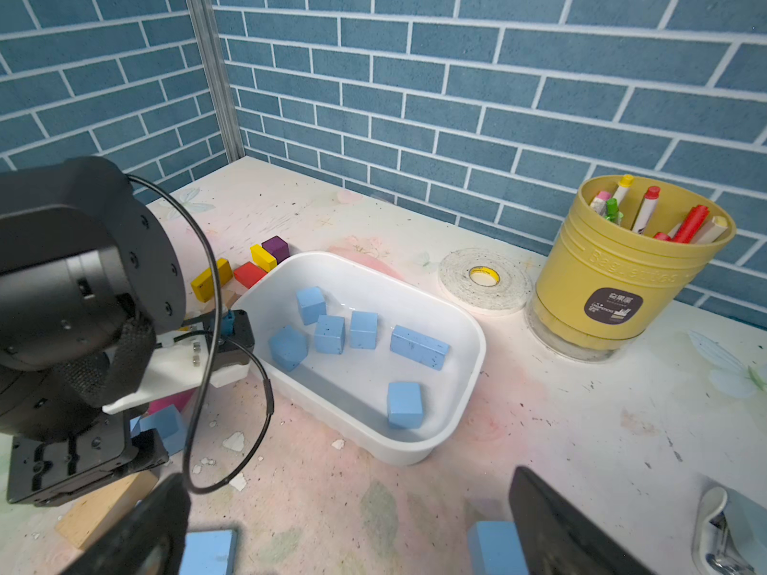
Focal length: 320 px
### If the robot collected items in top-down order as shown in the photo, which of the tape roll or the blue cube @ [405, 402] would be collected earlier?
The tape roll.

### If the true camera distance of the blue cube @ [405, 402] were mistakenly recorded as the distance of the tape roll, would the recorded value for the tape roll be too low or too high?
Too low.

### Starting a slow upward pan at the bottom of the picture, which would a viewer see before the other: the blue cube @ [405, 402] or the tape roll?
The blue cube.

